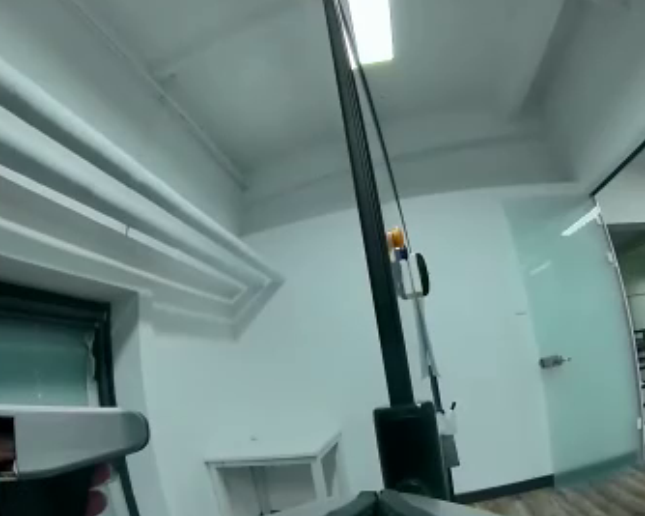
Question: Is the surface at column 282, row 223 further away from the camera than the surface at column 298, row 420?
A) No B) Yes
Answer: B) Yes

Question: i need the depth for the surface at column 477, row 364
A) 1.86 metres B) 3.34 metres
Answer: A) 1.86 metres

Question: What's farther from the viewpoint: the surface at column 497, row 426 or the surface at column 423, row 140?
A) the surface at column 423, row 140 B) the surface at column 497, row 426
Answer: A) the surface at column 423, row 140

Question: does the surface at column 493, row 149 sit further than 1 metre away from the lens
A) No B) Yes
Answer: B) Yes

